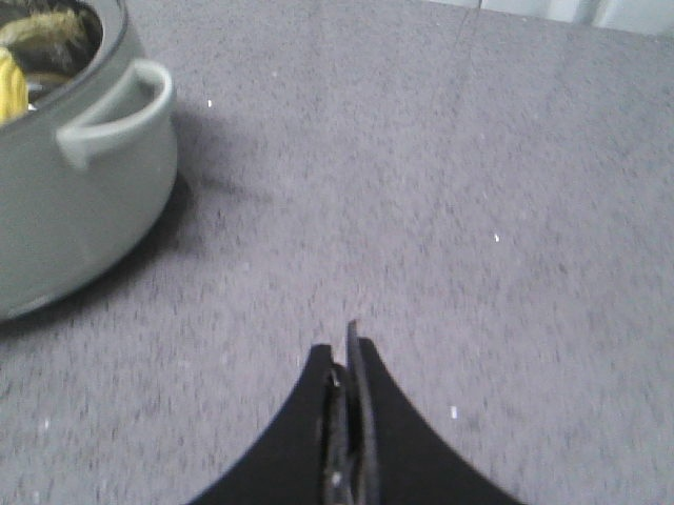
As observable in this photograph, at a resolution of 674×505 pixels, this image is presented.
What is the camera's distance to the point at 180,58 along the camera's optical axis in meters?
0.527

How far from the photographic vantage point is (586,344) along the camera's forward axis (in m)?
0.315

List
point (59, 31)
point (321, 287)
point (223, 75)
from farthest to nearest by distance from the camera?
1. point (223, 75)
2. point (59, 31)
3. point (321, 287)

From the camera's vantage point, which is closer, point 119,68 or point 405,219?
point 119,68

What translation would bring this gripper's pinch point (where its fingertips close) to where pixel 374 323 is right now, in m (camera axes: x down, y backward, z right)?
(0.020, -0.207, 0.022)

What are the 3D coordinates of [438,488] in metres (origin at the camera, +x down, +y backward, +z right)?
(0.030, -0.063, 0.013)

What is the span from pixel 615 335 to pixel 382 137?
9.19 inches

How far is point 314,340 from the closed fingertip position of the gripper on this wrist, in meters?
0.201

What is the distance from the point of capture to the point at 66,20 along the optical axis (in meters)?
0.366

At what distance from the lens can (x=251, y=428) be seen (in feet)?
0.918

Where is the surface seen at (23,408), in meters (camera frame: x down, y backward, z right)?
(0.092, -0.287, -0.170)

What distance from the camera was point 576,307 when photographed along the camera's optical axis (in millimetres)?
332

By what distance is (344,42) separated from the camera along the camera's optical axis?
0.550m

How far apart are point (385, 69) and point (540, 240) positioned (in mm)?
244

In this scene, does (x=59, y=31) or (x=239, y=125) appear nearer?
(x=59, y=31)

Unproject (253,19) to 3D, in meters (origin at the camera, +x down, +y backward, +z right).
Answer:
(-0.247, -0.582, -0.090)

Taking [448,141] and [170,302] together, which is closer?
[170,302]

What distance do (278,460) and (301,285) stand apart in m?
0.271

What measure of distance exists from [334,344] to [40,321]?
0.182 metres

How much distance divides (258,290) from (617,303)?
0.231 metres

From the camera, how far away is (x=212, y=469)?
10.46 inches

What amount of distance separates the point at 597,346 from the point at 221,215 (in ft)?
0.867

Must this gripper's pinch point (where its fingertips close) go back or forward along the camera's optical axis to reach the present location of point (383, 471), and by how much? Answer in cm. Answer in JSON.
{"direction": "back", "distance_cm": 4.9}

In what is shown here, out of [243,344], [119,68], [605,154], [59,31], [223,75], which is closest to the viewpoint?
[119,68]

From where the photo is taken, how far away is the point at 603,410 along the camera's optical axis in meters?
0.287

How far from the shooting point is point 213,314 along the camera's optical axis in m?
0.327

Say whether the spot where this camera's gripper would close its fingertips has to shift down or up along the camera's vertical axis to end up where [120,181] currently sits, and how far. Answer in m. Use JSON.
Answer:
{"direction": "up", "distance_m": 0.066}
